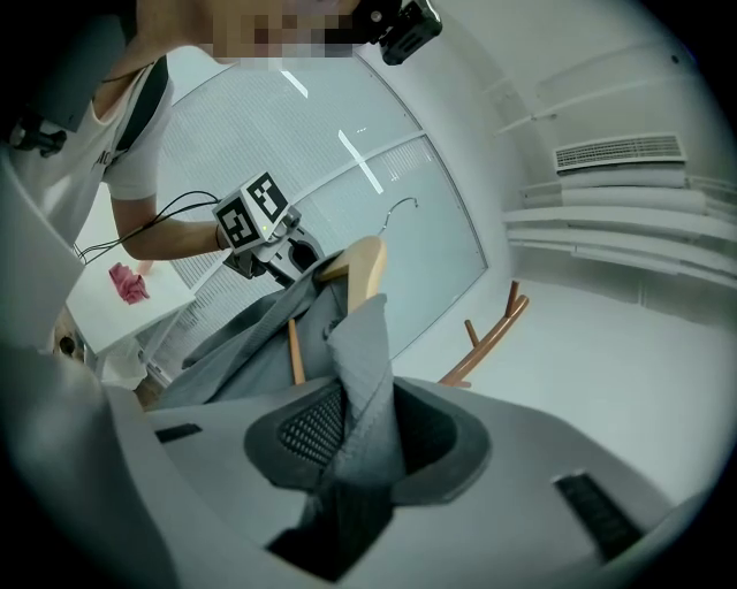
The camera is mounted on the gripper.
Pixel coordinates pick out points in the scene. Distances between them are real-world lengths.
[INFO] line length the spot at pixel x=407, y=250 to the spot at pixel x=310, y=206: 0.541 meters
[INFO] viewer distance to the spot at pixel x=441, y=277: 1.056 meters
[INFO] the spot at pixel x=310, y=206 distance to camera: 0.722 meters
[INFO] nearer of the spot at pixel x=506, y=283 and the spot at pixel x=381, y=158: the spot at pixel x=381, y=158
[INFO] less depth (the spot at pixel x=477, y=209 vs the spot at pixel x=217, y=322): the spot at pixel x=217, y=322
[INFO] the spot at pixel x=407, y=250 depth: 0.926 meters
